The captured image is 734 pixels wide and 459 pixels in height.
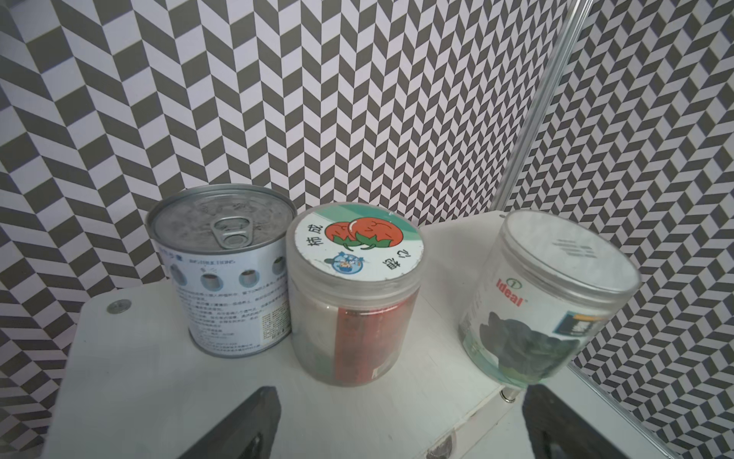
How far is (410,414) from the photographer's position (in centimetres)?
16.9

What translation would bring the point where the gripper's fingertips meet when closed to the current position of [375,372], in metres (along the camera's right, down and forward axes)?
(-0.008, 0.032, 0.080)

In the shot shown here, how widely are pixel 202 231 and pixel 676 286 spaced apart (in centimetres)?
77.7

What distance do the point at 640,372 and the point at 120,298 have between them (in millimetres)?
899

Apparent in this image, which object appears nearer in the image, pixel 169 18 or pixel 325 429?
pixel 325 429

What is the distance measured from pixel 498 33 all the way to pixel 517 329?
21.44 inches

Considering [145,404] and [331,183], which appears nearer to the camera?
[145,404]

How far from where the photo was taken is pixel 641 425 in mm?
586

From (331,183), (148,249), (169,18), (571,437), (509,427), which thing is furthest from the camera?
(509,427)

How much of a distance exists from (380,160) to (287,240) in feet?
1.26

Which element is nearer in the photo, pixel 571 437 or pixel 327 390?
pixel 571 437

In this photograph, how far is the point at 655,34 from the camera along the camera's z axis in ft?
1.59

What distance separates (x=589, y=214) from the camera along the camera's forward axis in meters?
0.62

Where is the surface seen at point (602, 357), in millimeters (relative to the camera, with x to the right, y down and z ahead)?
(535, 263, 638)

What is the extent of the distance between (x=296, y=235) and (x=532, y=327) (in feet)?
0.51

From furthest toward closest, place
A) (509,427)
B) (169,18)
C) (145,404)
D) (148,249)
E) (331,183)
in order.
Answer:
(509,427)
(331,183)
(148,249)
(169,18)
(145,404)

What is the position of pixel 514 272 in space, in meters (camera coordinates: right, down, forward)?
(0.082, 0.017, 0.165)

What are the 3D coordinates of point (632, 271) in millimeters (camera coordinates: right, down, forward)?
(154, 15, 161)

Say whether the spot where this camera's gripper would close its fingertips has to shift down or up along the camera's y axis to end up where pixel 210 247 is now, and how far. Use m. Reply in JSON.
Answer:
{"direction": "up", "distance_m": 0.048}

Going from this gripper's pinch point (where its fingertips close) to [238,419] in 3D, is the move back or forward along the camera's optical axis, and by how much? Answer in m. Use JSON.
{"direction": "back", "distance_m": 0.022}

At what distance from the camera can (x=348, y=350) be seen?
0.498 feet

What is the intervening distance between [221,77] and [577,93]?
72.1 cm

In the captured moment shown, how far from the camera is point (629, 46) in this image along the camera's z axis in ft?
1.69

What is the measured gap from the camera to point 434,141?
21.27 inches

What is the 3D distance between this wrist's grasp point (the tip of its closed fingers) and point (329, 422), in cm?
8.9

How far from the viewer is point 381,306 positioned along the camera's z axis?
13.8cm

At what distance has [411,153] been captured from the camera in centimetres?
52.3
